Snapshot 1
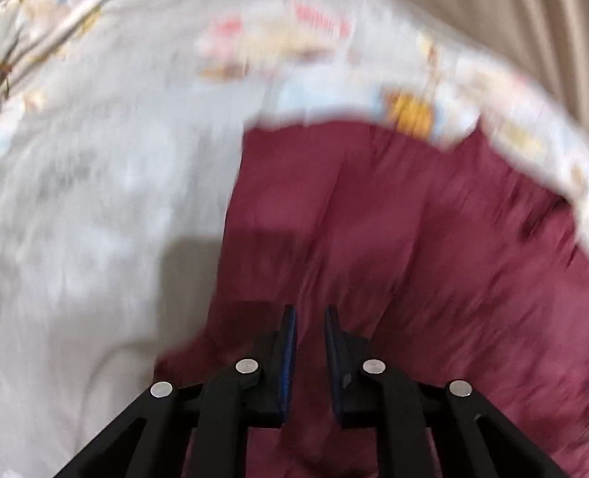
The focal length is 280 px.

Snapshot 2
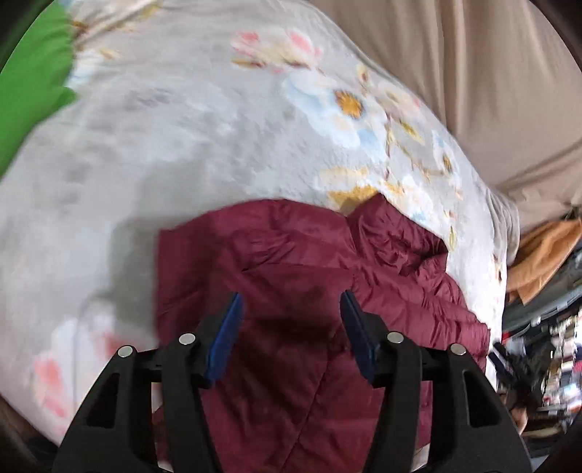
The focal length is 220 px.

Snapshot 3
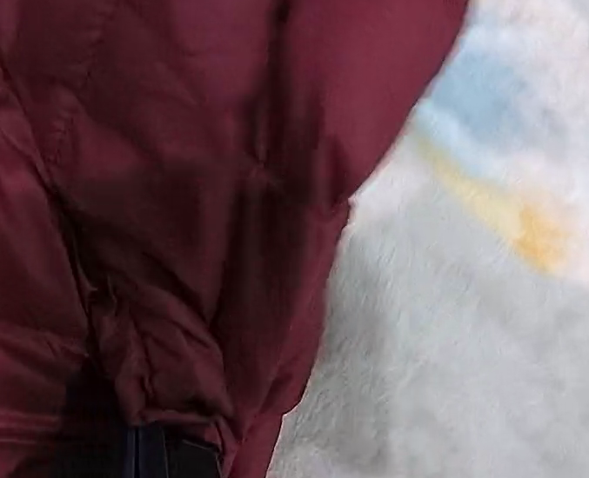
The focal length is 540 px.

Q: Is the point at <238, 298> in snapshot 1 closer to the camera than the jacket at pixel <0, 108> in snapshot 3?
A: No.
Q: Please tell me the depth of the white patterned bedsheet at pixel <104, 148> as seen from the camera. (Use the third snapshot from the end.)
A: 20.7 centimetres.
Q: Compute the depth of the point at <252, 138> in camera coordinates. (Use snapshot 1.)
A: 19.6 centimetres.
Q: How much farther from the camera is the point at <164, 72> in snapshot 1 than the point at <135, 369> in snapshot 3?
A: 13.9 centimetres.
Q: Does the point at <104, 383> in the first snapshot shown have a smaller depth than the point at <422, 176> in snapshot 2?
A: Yes.
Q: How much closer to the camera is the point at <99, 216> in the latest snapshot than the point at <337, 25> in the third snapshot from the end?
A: 18.4 centimetres.
